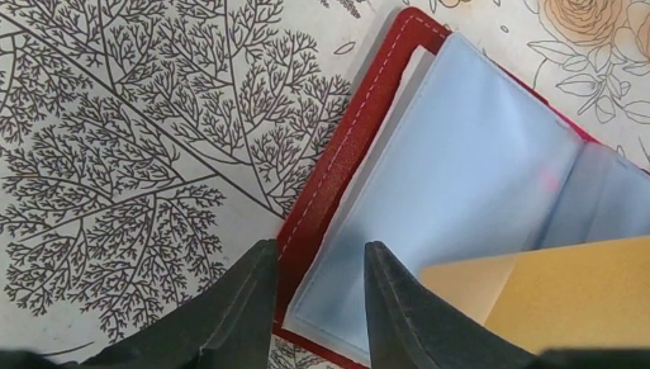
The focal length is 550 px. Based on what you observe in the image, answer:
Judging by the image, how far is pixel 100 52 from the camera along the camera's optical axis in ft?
0.477

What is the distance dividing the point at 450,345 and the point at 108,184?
103 millimetres

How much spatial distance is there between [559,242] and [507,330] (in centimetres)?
3.7

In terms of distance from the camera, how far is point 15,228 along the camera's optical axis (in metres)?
0.138

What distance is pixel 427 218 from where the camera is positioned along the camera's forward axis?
0.163 meters

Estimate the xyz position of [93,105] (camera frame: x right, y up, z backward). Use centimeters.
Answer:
(-6.1, 2.1, -14.4)

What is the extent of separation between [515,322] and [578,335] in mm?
17

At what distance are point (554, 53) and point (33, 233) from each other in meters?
0.170

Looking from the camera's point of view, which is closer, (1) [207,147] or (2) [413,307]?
(2) [413,307]

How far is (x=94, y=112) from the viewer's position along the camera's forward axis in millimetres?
144

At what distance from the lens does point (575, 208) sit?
6.82 inches

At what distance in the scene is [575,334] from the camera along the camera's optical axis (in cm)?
14.6

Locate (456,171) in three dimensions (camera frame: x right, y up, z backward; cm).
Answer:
(4.0, 0.4, -16.5)

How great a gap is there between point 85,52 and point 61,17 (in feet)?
0.036

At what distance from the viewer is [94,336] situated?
14.1 cm

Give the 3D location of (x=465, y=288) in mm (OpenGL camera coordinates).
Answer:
(41, -30, -158)

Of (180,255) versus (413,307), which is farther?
(180,255)

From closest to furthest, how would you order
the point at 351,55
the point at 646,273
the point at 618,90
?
the point at 646,273 → the point at 351,55 → the point at 618,90

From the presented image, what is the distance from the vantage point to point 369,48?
167mm

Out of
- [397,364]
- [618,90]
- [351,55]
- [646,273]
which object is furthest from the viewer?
[618,90]

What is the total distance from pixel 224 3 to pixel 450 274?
0.335 feet

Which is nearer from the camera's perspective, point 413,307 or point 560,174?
point 413,307

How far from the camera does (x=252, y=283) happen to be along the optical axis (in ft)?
0.360
